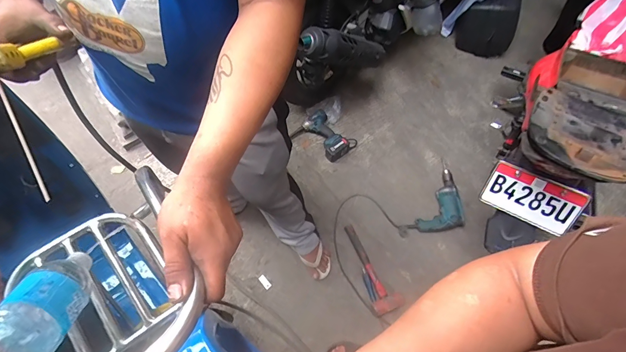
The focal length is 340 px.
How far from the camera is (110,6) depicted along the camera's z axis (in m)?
0.44

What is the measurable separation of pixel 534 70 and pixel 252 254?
4.079 ft

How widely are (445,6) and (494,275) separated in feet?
5.47

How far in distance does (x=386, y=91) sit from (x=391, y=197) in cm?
59.3

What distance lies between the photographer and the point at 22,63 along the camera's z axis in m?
0.41

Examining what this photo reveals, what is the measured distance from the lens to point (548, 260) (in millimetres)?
296

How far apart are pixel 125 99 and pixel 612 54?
4.198ft

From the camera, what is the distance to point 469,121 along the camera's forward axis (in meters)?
1.68

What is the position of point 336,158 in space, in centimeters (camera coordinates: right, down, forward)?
(11.0, -8.1, 158.8)

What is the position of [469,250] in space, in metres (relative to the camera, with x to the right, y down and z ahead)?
(0.661, 0.313, 1.463)

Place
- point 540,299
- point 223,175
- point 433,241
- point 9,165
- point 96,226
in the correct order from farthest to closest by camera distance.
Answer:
point 433,241 > point 9,165 > point 96,226 > point 223,175 > point 540,299

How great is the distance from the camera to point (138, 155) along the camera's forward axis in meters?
1.59

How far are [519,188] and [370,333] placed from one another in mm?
714

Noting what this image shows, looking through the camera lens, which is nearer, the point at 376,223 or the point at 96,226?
the point at 96,226

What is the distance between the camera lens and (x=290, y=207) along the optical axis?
106.3 cm

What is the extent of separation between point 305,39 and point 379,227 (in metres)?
0.80

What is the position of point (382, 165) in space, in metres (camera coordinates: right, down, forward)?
(0.322, -0.049, 1.582)

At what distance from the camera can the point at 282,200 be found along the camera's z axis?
1003 mm

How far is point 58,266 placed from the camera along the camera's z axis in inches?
17.91

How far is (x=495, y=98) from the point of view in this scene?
169.6 centimetres

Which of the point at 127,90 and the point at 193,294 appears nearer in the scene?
the point at 193,294

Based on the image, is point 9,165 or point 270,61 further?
point 9,165

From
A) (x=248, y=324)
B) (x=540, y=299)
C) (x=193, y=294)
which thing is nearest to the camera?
(x=540, y=299)
